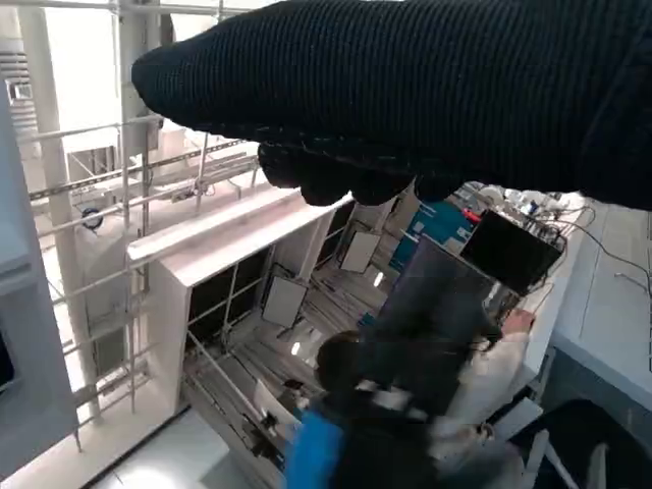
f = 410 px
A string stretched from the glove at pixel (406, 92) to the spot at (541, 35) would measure 17 mm.
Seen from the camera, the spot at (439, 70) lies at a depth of 55 mm.
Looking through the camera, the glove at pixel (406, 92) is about 58 mm away.
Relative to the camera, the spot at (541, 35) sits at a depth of 49 mm.
